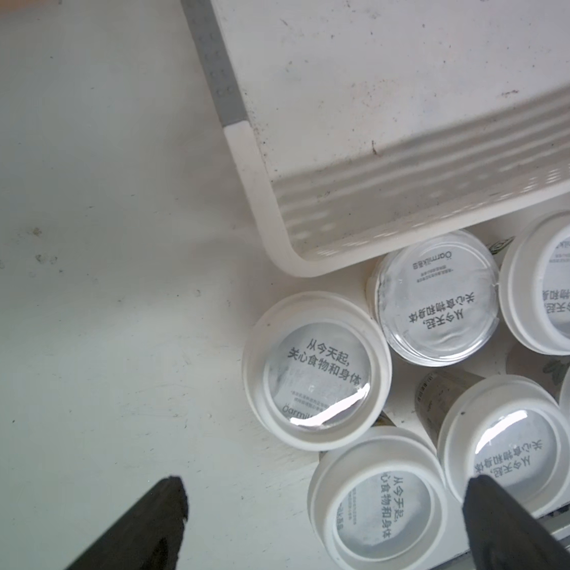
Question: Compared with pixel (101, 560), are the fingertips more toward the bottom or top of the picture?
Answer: Top.

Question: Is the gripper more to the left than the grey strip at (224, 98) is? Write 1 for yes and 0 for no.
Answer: 0

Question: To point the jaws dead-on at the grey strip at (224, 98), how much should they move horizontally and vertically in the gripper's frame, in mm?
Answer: 41 mm to the left and 94 mm up.

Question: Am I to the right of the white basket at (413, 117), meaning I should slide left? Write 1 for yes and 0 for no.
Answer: 0

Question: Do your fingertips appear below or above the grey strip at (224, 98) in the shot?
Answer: Below.

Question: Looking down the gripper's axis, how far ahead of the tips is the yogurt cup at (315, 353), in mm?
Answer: 72 mm.

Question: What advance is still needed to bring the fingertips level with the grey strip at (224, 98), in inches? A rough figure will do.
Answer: 4 in.

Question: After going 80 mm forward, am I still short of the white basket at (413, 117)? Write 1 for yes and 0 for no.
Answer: 1

